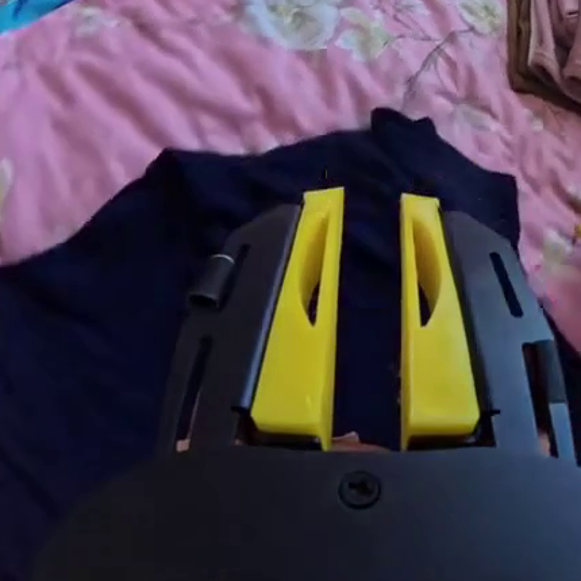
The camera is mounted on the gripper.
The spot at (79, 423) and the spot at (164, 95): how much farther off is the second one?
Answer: 38 mm
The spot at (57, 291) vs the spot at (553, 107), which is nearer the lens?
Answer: the spot at (57, 291)
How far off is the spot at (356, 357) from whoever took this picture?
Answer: 274 mm
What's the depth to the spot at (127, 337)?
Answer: 258 mm
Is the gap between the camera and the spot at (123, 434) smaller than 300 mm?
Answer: yep
